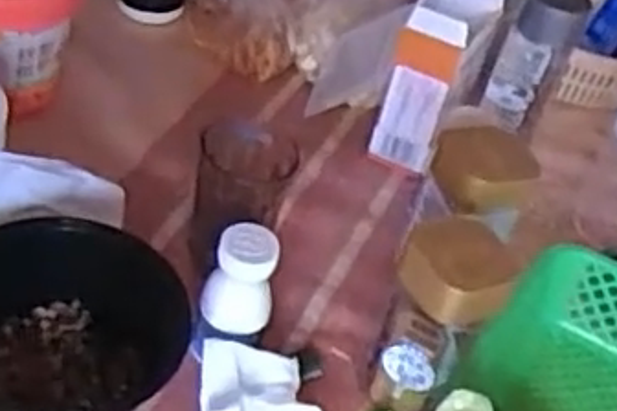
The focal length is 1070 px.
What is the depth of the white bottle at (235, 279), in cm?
71.6
